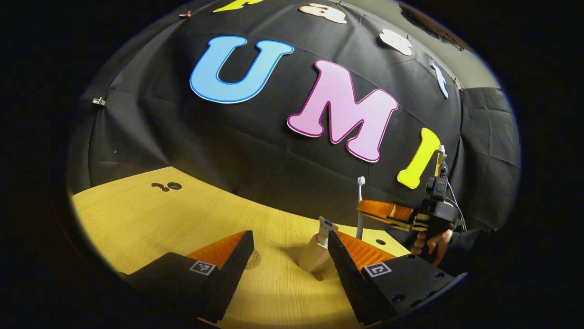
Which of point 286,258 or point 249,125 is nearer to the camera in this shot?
point 286,258

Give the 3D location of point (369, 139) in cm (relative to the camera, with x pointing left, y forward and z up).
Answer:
(-26.6, 47.0, 10.0)

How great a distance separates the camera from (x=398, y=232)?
0.61 m

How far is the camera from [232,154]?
48.0 centimetres

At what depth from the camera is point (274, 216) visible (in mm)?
491

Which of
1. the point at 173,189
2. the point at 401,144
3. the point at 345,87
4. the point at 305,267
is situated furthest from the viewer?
the point at 401,144

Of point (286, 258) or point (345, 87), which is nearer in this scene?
point (286, 258)

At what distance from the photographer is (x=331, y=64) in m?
0.40

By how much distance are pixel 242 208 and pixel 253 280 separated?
0.967 feet

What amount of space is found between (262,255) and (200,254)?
250 mm

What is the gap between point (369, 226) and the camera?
0.59m

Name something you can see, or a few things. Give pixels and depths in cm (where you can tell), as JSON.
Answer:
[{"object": "black booth wall", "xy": [274, 157], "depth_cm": 48.6}, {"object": "toothpaste", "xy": [325, 228], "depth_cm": 25.7}, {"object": "cup", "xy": [314, 256], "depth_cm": 25.8}, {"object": "coaster", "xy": [253, 259], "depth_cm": 25.3}, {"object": "desktop", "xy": [179, 219], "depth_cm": 26.8}, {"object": "toothbrush", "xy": [360, 200]}]

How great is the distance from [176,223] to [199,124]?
0.36 m

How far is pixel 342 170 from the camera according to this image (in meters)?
0.51

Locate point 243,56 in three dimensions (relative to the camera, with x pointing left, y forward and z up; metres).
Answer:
(0.162, 0.365, 0.408)

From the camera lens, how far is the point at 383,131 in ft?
1.52

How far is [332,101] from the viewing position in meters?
0.43

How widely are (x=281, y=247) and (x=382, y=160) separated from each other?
476mm
